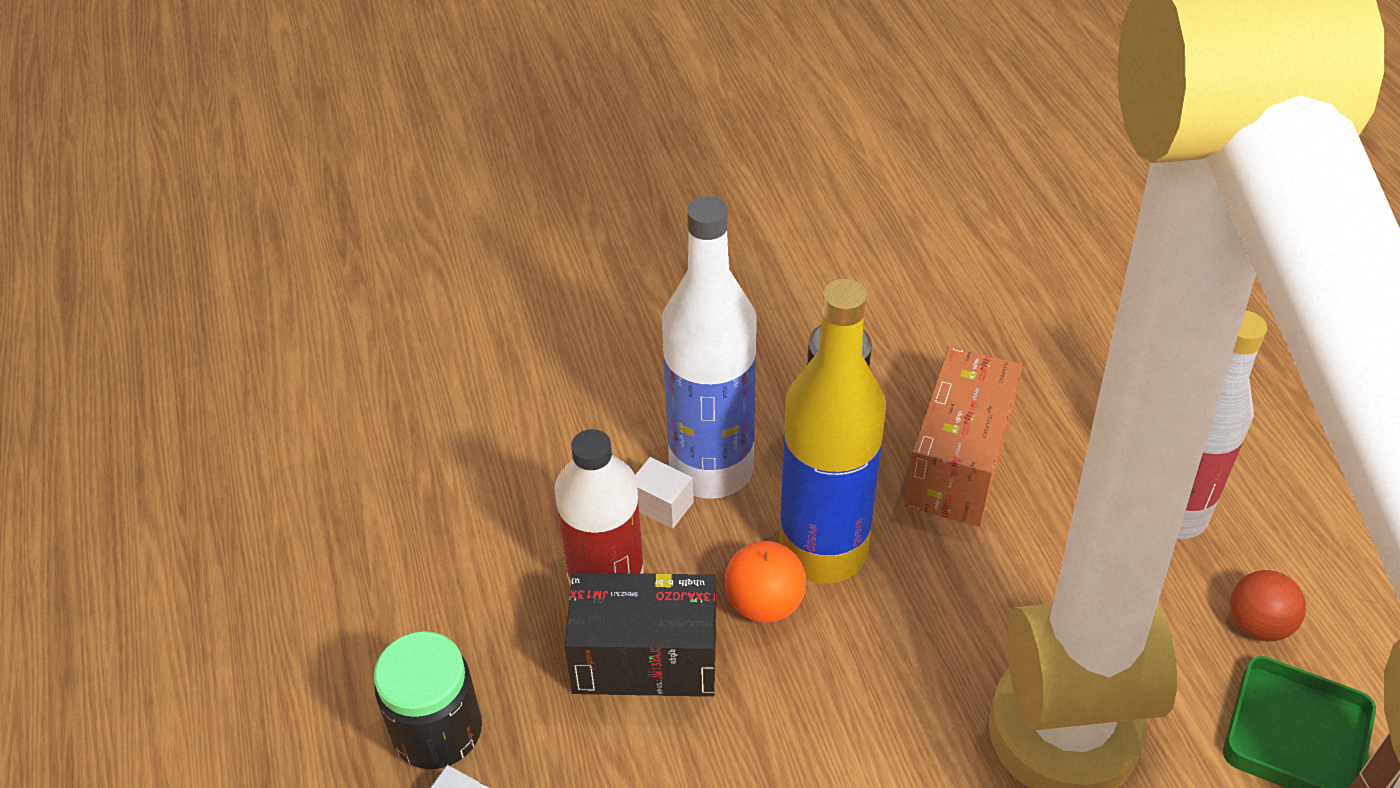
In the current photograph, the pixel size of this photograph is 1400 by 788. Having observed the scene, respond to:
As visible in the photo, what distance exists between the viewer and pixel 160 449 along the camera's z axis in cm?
129.6

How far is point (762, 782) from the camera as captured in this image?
42.08 inches

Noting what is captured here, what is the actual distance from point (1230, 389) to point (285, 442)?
32.14 inches

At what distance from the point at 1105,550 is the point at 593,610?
1.297 ft

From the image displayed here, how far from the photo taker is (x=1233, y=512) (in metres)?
1.23

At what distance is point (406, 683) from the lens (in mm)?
1022

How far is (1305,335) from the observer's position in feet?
2.20

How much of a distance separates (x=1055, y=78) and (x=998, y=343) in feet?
1.45

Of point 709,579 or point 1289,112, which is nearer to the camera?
point 1289,112

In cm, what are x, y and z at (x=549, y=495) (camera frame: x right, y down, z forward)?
(-13.3, 9.0, 125.4)

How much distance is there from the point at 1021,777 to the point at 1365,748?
25.9 centimetres

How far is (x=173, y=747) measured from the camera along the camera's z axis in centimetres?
109.6

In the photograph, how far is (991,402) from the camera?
121.7cm

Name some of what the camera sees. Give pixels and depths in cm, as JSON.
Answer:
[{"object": "bottle", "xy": [832, 445], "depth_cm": 105.2}]

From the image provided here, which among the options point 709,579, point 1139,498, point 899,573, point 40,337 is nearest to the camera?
point 1139,498

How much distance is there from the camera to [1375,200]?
25.93 inches

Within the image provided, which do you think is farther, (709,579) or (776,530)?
(776,530)

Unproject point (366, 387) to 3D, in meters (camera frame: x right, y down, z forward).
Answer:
(-0.316, -0.006, 1.343)
